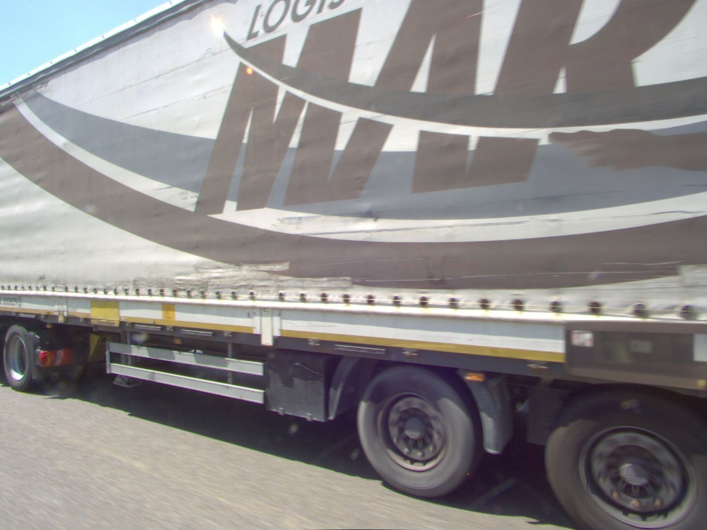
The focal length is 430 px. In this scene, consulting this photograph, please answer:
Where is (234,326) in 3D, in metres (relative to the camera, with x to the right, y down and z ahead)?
(-1.02, 0.51, 3.74)

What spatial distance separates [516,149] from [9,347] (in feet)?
22.9

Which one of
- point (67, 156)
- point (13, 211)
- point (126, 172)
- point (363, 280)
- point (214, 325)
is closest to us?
point (363, 280)

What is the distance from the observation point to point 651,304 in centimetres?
218

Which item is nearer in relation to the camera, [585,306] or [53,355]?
[585,306]

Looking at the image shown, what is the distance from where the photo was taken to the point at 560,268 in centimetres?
241

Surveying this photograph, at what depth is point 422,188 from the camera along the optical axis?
2818 millimetres

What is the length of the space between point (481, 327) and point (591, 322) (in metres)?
0.60

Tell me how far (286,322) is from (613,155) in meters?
2.45

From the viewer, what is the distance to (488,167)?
2.60 m

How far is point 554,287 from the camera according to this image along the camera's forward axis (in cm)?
241

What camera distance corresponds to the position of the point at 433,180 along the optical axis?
9.16ft

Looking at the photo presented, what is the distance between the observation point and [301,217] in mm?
3361

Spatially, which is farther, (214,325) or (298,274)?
(214,325)

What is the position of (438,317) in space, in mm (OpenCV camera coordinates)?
(544, 324, 2758)

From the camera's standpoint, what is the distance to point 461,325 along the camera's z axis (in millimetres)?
2698

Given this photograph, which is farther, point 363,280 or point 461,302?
point 363,280

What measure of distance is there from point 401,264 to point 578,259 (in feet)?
3.45

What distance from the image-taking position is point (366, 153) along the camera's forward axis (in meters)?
3.06

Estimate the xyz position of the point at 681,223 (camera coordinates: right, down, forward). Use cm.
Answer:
(162, -20, 213)

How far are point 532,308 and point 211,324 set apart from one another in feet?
9.09

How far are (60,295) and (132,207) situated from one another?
1723 millimetres

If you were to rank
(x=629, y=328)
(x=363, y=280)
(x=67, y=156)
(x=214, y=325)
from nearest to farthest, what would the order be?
(x=629, y=328), (x=363, y=280), (x=214, y=325), (x=67, y=156)
